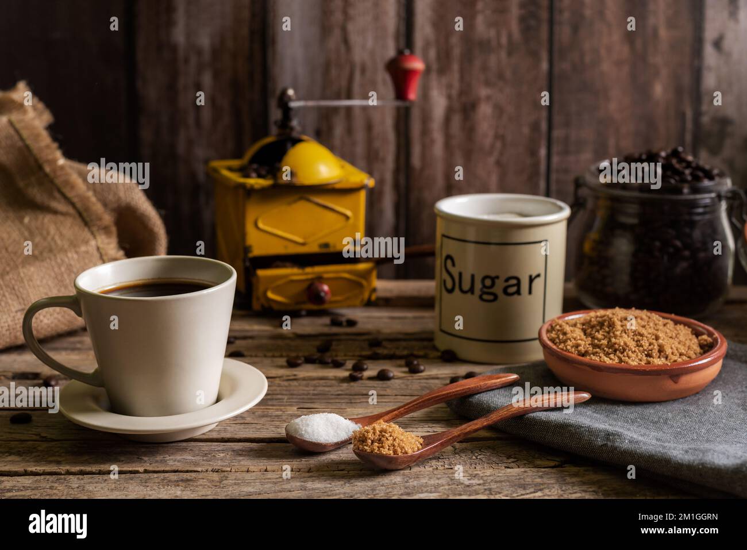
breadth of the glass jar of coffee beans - 13.1 cm
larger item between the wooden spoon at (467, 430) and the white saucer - the wooden spoon
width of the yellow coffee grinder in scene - 13.0 cm
